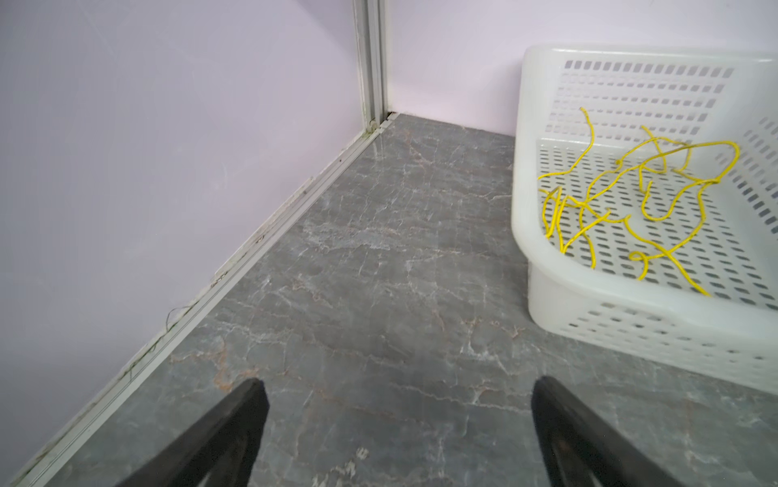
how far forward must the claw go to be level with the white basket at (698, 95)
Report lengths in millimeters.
Looking down the gripper's axis, the fingertips are behind the white basket at (698, 95) by 254 mm.
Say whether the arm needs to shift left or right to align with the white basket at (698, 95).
To bring the tool in line with the white basket at (698, 95), nudge it right.
